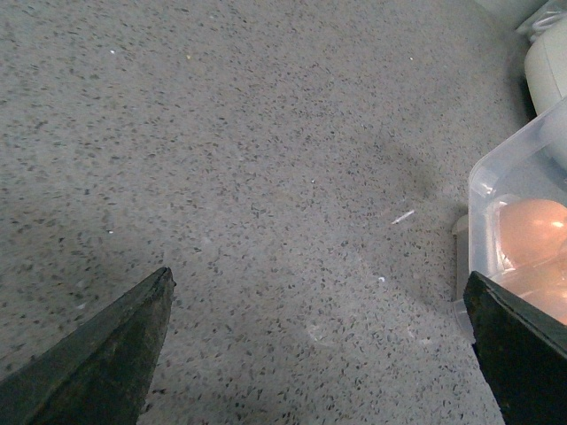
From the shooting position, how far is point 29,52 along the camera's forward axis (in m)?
0.171

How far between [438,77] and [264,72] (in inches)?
7.72

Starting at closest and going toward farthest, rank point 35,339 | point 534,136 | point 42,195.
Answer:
point 35,339 → point 42,195 → point 534,136

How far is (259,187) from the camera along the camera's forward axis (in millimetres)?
195

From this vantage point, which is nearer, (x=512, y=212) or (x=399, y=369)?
(x=399, y=369)

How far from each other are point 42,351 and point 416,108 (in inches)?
11.82

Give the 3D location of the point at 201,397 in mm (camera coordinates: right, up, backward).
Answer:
(-33, -73, -142)

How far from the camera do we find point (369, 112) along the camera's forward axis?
26.7 centimetres

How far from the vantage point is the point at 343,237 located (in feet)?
0.677

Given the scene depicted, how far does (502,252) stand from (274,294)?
0.466ft

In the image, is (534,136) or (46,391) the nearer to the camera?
(46,391)

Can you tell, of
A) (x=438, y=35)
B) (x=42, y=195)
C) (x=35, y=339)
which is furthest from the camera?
(x=438, y=35)

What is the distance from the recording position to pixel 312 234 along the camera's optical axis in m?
0.198

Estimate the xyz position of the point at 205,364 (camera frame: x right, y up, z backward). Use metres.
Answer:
(-0.032, -0.061, -0.148)

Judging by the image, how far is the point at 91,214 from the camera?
0.153 m

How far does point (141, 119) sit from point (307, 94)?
0.116 meters

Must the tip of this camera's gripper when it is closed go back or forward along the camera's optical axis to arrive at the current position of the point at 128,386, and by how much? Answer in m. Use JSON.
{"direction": "back", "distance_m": 0.023}

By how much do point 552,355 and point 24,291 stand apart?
16.3 cm

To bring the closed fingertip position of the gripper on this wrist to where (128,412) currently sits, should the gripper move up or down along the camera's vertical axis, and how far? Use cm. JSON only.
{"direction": "down", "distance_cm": 2.3}

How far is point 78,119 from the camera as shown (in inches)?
6.60

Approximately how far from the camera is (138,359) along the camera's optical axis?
8.2 centimetres

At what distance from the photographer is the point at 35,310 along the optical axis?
0.131m

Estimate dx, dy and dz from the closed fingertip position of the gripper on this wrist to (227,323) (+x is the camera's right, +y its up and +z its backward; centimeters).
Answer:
(-3.4, -2.6, -5.6)

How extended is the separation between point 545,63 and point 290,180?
335 millimetres

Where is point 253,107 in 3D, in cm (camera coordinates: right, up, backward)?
(-1.8, 6.8, -21.9)

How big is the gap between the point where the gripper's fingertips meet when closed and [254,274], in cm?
7.6

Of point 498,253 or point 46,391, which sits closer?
point 46,391
